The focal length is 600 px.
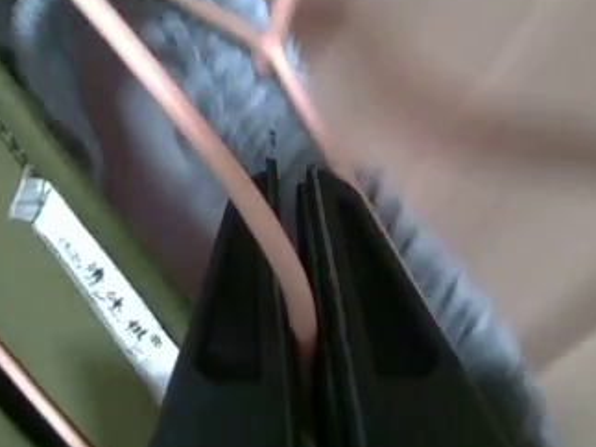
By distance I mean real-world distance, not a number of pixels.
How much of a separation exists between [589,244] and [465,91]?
12.8cm

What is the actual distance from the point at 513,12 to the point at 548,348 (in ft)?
0.844

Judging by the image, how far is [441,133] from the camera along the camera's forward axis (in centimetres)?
36.4

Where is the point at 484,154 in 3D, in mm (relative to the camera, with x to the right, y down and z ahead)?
(110, -41, 367)

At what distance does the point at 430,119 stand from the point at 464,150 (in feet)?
0.095

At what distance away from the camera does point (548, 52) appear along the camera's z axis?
320 millimetres

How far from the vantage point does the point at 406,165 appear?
0.384 meters

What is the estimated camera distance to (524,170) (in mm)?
366

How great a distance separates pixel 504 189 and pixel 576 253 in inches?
2.53

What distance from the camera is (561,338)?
0.442 meters

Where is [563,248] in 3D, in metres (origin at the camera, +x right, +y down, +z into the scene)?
(0.166, 0.016, 0.392)

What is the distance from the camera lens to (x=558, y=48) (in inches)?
12.52

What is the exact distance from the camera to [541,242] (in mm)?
394

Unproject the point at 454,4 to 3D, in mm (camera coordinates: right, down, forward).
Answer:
(79, -111, 310)

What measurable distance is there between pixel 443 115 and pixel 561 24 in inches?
2.98

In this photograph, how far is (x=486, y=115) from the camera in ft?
1.152

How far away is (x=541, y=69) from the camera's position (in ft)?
1.071
